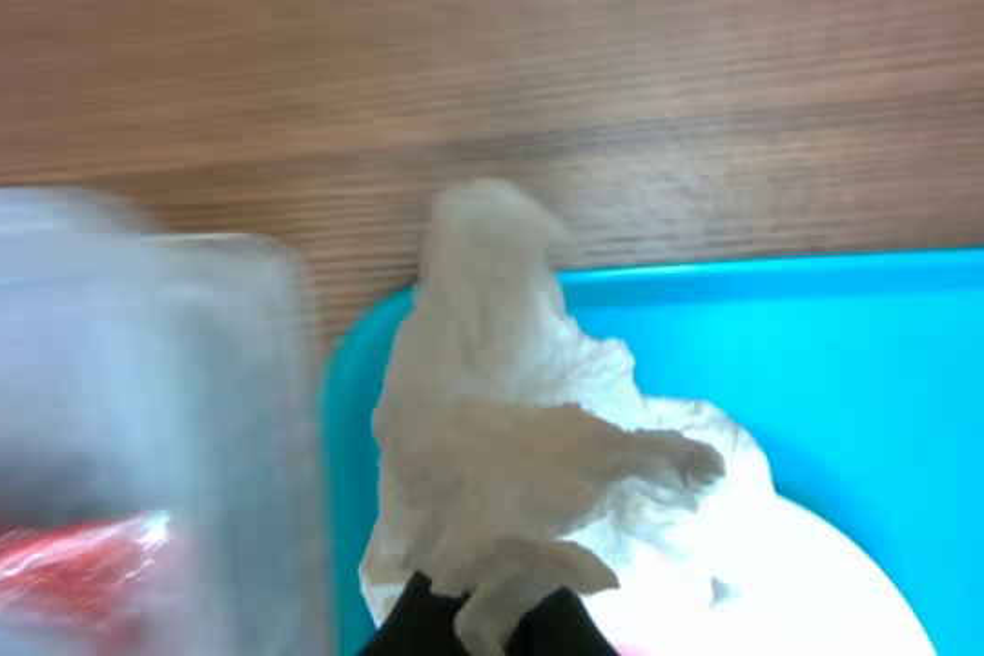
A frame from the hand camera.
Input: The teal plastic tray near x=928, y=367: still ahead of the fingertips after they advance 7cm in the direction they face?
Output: Yes
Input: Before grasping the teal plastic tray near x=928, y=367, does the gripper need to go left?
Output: No
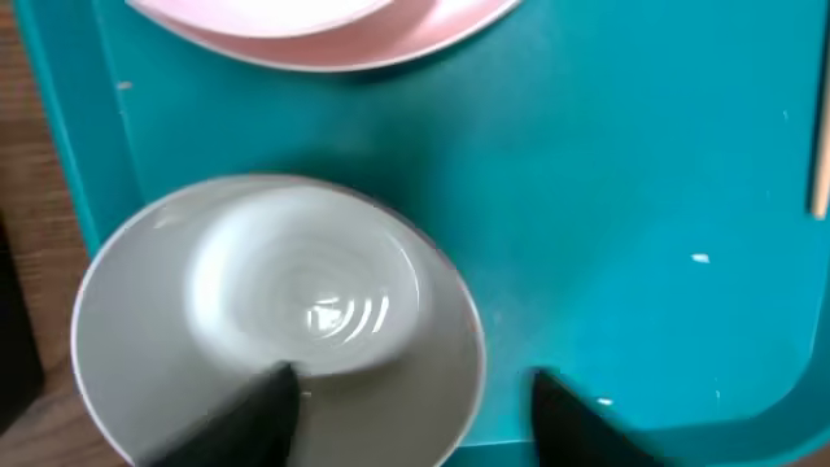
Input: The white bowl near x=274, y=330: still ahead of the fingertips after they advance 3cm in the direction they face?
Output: Yes
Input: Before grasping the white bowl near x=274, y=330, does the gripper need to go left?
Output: Yes
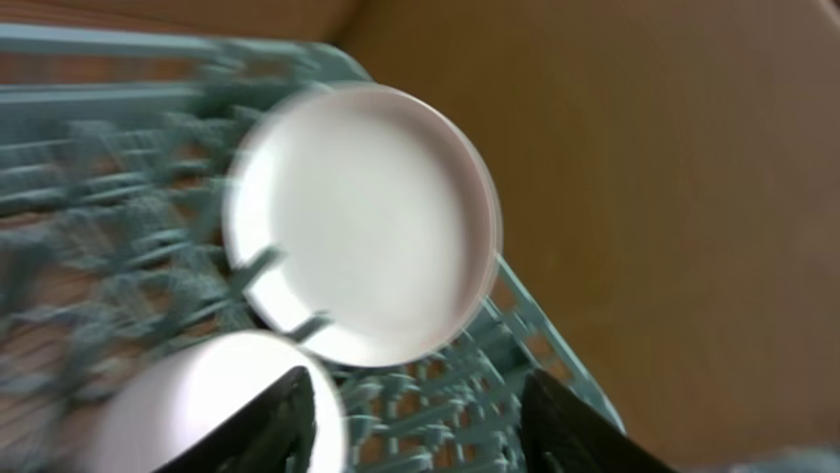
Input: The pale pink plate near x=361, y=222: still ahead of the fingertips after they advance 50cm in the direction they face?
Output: No
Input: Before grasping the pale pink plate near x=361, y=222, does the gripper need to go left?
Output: Yes
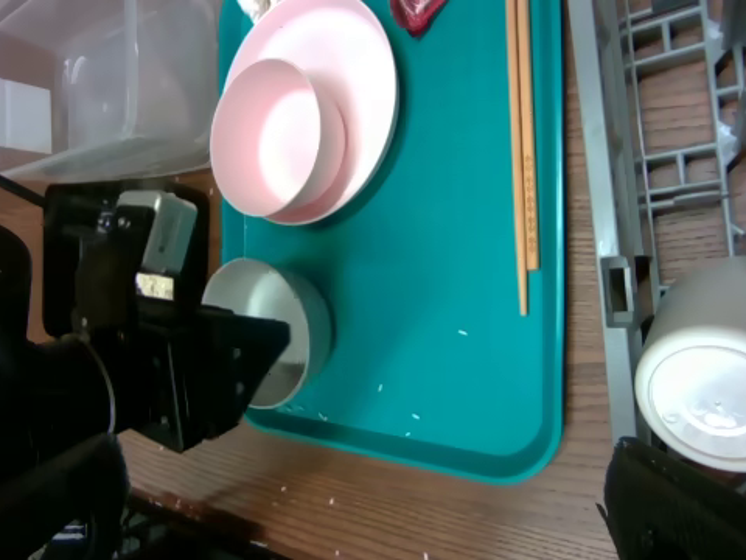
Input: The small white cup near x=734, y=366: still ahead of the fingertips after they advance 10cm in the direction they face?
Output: No
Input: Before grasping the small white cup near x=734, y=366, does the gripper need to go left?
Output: No
